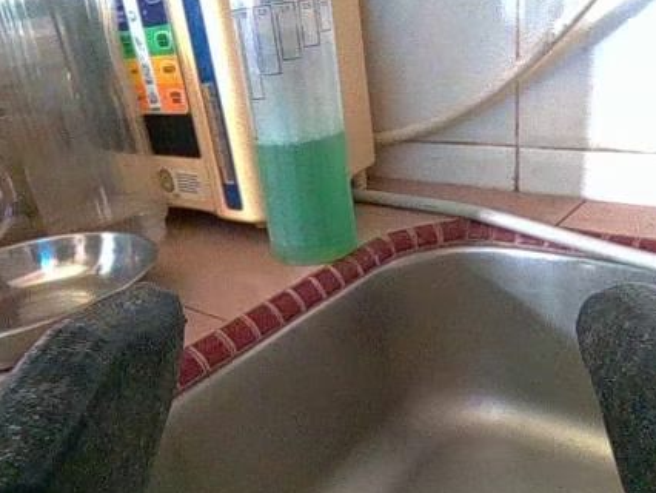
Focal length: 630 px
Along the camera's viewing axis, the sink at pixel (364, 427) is 425 millimeters out.
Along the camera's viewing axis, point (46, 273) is 415 millimeters out.
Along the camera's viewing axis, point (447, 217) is 460 millimeters out.
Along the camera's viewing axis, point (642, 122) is 419 millimeters out.
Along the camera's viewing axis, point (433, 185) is 532 millimeters out.
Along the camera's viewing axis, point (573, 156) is 456 millimeters out.
